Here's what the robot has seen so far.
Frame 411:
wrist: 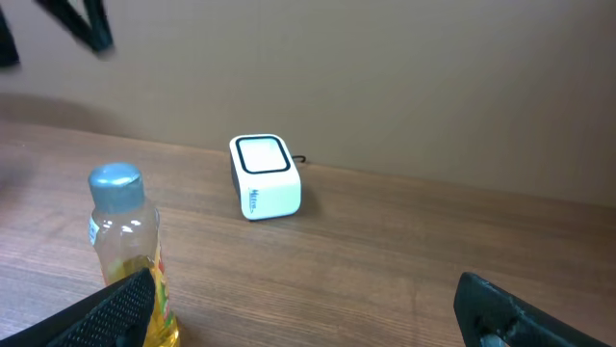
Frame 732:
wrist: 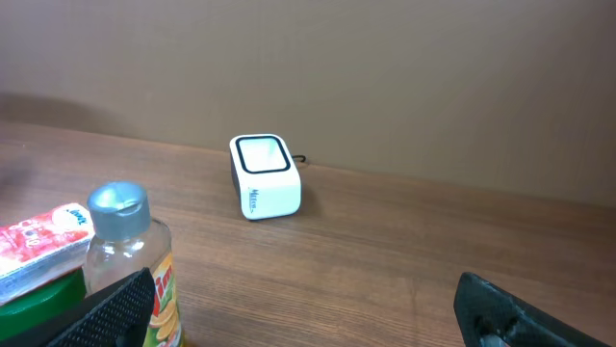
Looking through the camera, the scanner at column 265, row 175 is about 0.446 m away.
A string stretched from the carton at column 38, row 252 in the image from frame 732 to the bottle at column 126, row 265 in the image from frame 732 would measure 0.076 m.
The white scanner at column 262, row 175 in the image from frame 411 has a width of 0.094 m.
